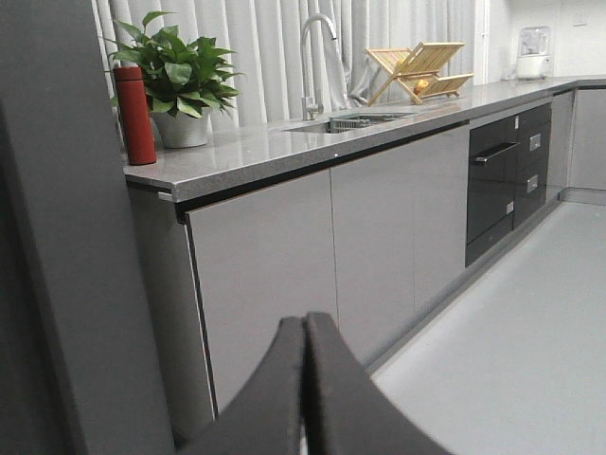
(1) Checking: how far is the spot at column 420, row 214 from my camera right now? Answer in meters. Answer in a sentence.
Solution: Measured from the camera, the spot at column 420, row 214 is 1.83 meters away.
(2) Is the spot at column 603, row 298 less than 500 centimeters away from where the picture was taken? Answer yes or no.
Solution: yes
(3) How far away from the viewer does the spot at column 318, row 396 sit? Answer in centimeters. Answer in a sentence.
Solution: From the lens, the spot at column 318, row 396 is about 8 centimeters away.
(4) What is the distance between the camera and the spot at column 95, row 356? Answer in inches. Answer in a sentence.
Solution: From where the picture was taken, the spot at column 95, row 356 is about 36 inches away.
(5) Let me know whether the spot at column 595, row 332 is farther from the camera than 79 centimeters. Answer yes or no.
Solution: yes
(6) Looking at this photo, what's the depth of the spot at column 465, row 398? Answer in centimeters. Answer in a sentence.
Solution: Relative to the camera, the spot at column 465, row 398 sits at a depth of 147 centimeters.
